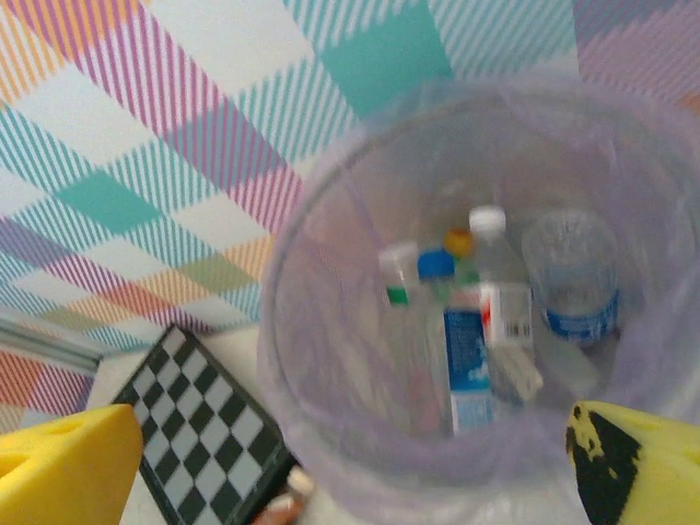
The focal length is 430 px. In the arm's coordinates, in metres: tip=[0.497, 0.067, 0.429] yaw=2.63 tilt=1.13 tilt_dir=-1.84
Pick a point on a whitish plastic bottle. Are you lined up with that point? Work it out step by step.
Whitish plastic bottle: at (504, 283)
Going straight down, the gripper lands at: (488, 498)
Error right in the picture: about 0.022 m
Error up in the picture: about 0.167 m
Picture right, in the arm's axes = (cos(yaw), sin(yaw)) = (cos(2.63), sin(2.63)) = (-0.872, 0.490)
Picture up, in the arm's axes = (-sin(yaw), cos(yaw)) = (-0.490, -0.872)
Move = error right * picture right + error up * picture up = 0.022 * (-0.872, 0.490) + 0.167 * (-0.490, -0.872) = (-0.101, -0.135) m
New position = tip + move = (0.497, 0.067) + (-0.101, -0.135) = (0.396, -0.068) m
Length of the move = sqrt((-0.101)^2 + (-0.135)^2) = 0.169 m
Lined up (within 0.02 m)? 0.169 >= 0.02, so no
